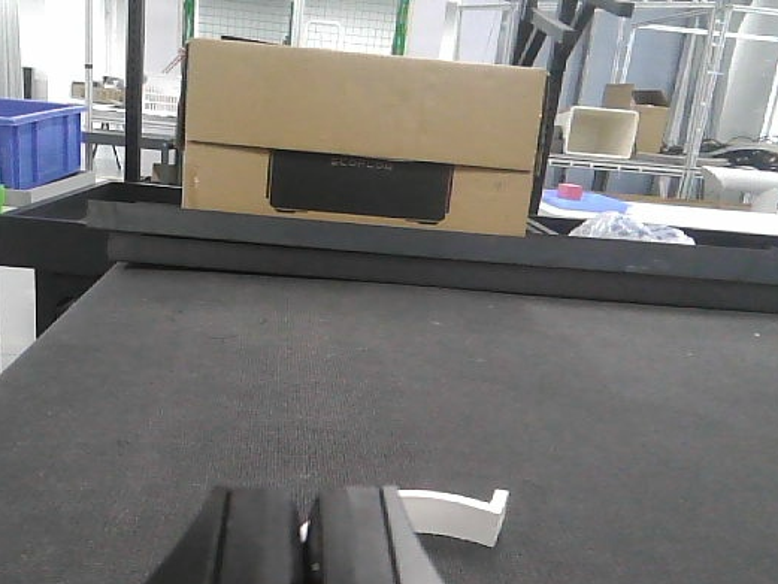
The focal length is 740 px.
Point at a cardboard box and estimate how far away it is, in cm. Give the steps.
Position in the image: (296, 133)
Edges: (185, 122), (535, 152)
Span in the image = √((535 - 185)² + (152 - 122)²) = 351 px
Actual span ≈ 45.6 cm
Distance = focal length × actual span / span in the image = 740 × 45.6 / 351 = 96.1 cm
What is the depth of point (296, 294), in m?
0.894
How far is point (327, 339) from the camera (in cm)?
74.1
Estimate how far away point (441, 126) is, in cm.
93.8
